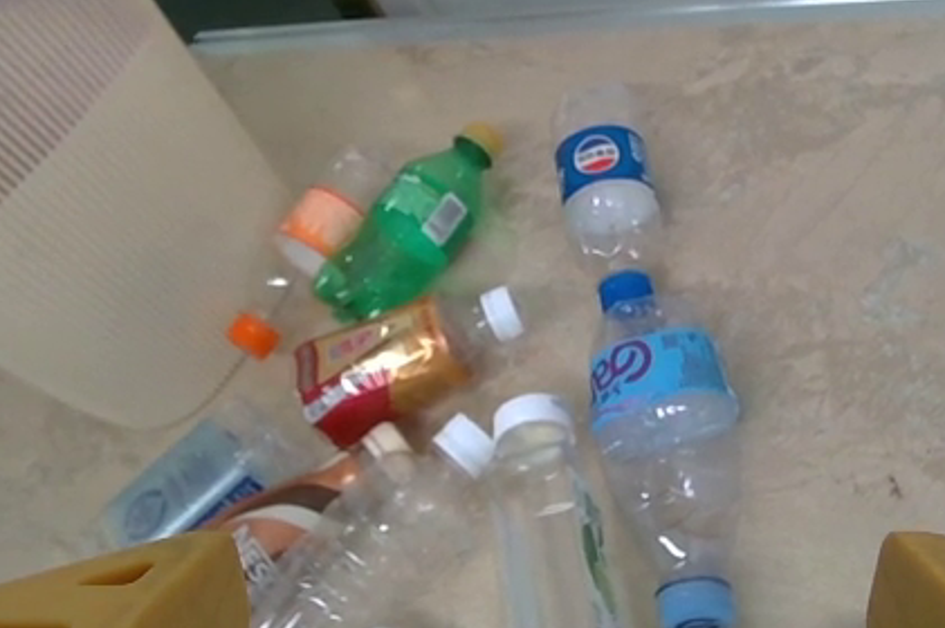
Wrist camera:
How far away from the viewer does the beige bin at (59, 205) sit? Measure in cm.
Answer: around 46.8 centimeters
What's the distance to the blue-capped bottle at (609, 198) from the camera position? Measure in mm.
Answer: around 506 millimeters
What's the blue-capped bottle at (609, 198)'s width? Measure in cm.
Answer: around 5.0 centimeters
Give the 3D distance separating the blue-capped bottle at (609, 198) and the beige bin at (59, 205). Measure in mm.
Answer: around 298 millimeters
